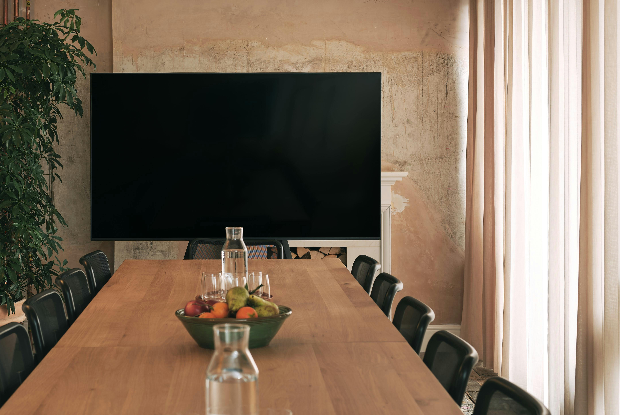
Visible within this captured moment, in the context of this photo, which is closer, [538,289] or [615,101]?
[615,101]

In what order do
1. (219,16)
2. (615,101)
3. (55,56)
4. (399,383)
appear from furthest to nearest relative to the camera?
(219,16) > (55,56) > (615,101) > (399,383)

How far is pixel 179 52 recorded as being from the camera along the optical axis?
5.54 metres

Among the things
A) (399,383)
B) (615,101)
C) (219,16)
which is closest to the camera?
(399,383)

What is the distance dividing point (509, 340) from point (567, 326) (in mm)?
771

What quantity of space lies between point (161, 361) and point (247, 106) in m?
3.43

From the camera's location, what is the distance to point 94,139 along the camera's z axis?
17.6 feet

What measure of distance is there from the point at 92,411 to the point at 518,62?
148 inches

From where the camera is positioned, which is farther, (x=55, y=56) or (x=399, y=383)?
(x=55, y=56)

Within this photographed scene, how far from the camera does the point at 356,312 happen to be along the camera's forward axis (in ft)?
9.62

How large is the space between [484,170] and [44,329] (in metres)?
3.37

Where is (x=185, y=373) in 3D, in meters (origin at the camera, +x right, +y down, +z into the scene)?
(-0.33, 0.44, 2.09)

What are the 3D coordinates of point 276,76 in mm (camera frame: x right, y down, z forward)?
(-235, -909, 5456)

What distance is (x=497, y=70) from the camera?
5.16m

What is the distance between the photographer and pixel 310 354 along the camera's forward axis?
233cm

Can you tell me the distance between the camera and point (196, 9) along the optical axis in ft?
18.2

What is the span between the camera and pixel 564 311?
13.7 ft

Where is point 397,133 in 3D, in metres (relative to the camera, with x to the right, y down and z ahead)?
(0.62, -0.53, 5.73)

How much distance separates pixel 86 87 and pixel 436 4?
8.46ft

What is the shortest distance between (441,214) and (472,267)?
479 mm

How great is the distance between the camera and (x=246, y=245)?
4595 millimetres

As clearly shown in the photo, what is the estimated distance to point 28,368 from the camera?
2447mm

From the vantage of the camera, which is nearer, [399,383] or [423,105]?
[399,383]
